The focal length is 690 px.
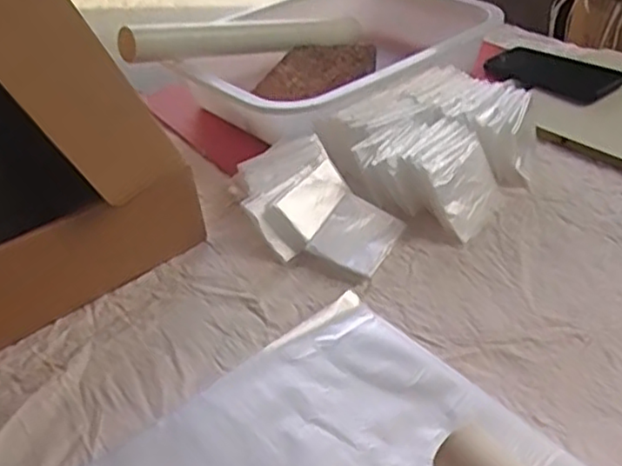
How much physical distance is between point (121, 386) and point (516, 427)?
11.42 inches

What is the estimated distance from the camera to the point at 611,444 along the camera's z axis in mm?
453

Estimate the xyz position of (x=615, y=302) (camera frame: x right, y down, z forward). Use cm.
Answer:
(24.7, 5.7, 55.0)

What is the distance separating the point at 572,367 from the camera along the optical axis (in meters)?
0.504

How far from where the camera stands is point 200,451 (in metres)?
0.453

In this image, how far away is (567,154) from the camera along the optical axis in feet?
2.371

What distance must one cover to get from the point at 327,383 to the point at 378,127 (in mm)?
283

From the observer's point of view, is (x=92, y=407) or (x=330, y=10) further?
(x=330, y=10)

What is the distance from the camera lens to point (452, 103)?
2.334 ft

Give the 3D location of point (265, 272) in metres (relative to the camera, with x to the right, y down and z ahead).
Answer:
(-0.040, 0.035, 0.607)

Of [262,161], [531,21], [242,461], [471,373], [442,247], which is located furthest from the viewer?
[531,21]

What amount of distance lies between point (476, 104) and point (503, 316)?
0.824 ft

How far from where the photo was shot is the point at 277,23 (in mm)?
964

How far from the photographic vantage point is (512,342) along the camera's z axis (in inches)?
20.84

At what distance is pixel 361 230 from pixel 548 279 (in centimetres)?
16.8

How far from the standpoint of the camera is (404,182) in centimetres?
65.1

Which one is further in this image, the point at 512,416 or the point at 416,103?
the point at 416,103

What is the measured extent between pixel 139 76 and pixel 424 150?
34.4cm

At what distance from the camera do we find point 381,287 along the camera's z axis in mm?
586

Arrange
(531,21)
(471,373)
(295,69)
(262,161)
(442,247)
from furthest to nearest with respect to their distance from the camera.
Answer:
(531,21) > (295,69) > (262,161) > (442,247) > (471,373)

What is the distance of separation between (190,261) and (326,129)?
0.648 feet

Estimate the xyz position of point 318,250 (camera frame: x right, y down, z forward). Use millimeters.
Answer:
(7, 16, 602)

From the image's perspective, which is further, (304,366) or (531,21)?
(531,21)
